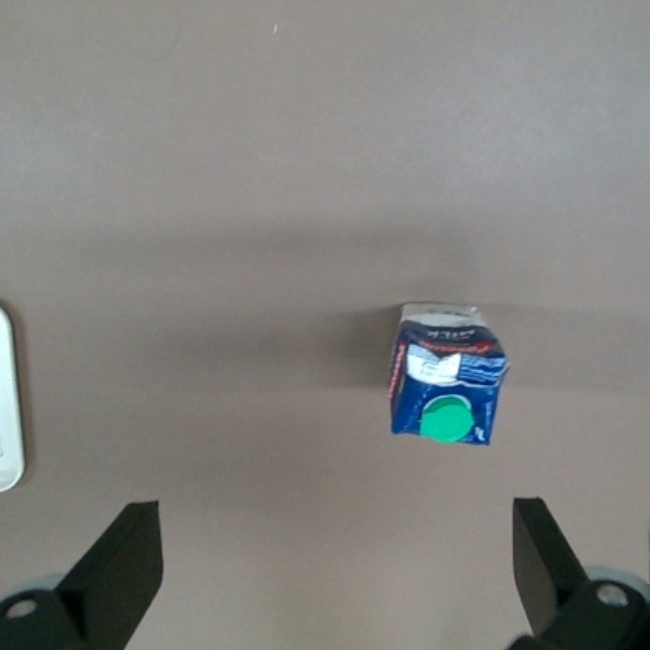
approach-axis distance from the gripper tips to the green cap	0.221 metres.
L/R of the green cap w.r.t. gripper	Right.
